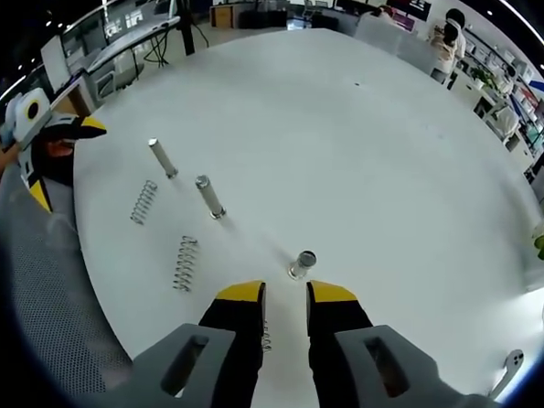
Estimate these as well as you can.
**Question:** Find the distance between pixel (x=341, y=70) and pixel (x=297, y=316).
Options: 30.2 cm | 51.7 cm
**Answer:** 51.7 cm

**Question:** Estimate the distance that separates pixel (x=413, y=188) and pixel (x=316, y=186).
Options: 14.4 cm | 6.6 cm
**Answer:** 14.4 cm

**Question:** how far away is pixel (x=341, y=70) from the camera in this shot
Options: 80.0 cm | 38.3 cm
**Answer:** 38.3 cm

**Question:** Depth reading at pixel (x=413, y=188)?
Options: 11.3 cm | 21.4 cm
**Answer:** 21.4 cm

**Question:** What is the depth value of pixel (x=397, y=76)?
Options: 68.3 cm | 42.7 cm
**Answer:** 42.7 cm

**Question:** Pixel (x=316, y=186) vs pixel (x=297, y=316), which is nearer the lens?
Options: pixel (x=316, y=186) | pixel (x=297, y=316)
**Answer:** pixel (x=297, y=316)

